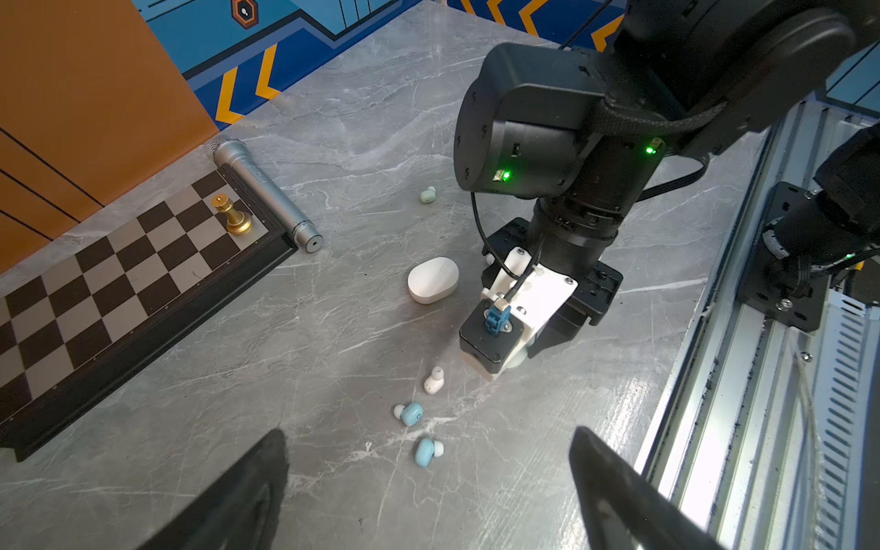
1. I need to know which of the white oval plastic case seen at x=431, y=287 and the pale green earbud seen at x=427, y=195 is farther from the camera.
The pale green earbud is more distant.
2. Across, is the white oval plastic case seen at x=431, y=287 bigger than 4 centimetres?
yep
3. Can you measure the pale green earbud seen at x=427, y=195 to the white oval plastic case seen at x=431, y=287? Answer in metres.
0.137 metres or so.
